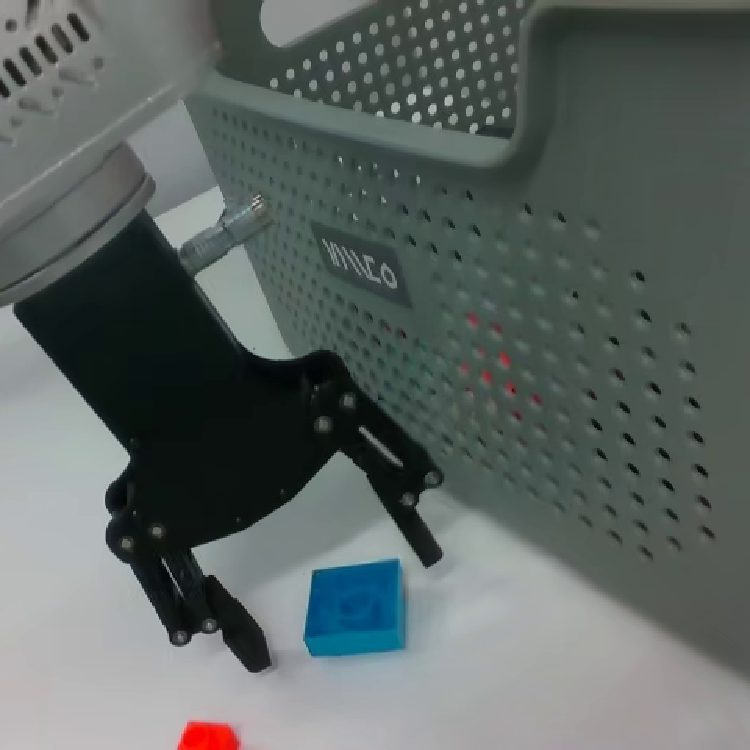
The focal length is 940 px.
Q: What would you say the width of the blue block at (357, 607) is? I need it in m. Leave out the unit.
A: 0.033
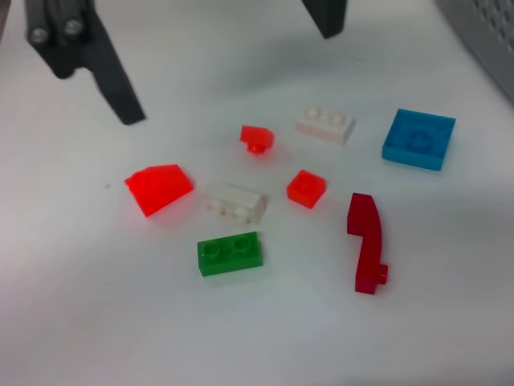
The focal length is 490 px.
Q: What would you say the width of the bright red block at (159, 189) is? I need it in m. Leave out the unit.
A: 0.031
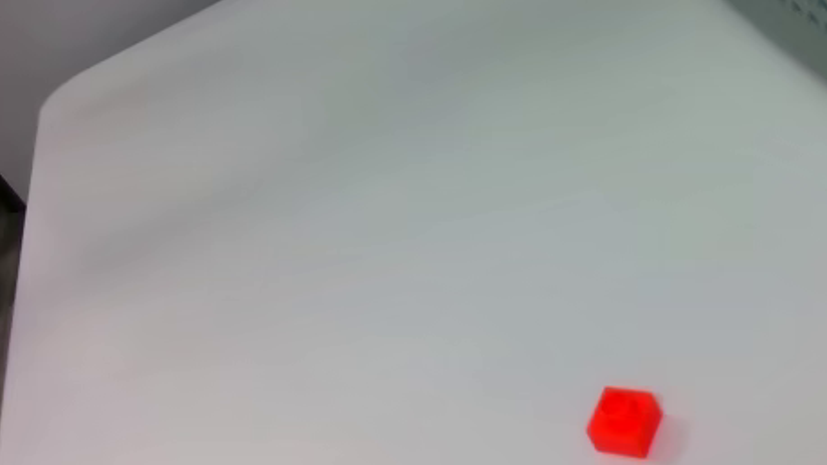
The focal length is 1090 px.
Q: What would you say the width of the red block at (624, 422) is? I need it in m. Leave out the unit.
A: 0.020
